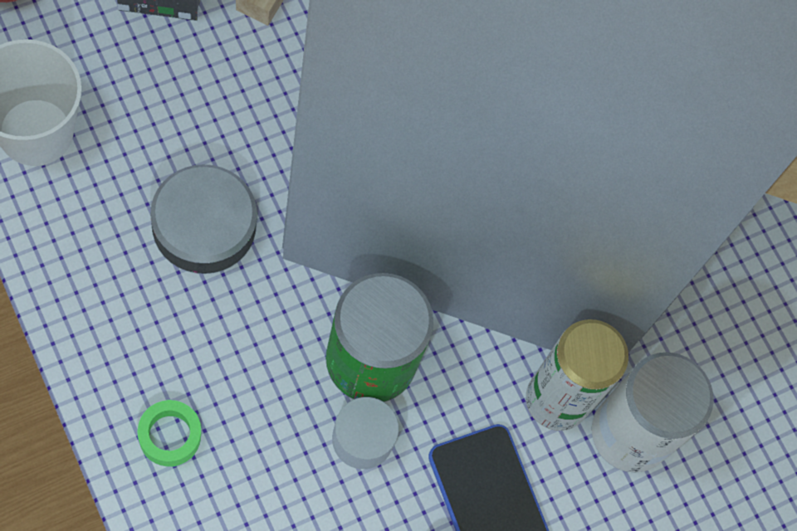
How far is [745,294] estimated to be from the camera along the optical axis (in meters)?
1.317

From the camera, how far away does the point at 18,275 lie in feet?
4.115

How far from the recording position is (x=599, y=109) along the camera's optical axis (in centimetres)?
89.6

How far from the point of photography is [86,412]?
1.222 m

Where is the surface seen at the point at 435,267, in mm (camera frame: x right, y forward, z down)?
(28, 1196, 2)

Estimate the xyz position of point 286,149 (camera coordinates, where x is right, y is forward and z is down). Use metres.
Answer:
(-0.095, 1.317, -0.097)

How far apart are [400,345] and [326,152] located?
0.169 meters

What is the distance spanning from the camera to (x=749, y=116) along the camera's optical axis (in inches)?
33.56

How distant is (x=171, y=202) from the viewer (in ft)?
4.108

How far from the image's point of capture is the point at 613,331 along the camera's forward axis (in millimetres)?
1150

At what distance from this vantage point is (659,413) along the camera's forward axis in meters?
1.145

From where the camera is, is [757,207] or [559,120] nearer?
[559,120]

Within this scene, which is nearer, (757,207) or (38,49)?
(38,49)

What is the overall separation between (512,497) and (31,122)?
1.640 ft

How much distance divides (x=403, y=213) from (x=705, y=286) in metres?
0.325

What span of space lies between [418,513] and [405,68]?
431mm

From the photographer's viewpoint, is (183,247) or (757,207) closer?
(183,247)

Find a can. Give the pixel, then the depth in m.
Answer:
(652, 412), 1.144 m
